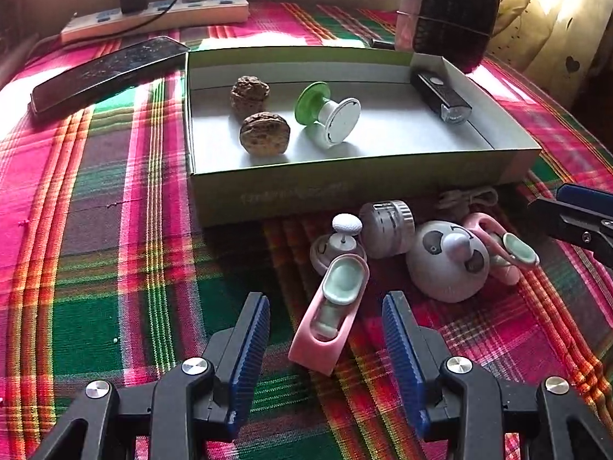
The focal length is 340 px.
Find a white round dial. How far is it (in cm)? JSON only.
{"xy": [388, 227], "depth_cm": 15.1}
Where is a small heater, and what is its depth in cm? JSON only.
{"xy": [451, 13], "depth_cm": 30.2}
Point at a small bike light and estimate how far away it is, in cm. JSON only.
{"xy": [440, 98], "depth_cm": 26.3}
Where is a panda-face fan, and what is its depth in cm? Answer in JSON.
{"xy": [448, 263], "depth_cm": 15.2}
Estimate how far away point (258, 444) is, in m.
0.102
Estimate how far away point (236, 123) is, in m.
0.219
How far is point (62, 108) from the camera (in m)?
0.205
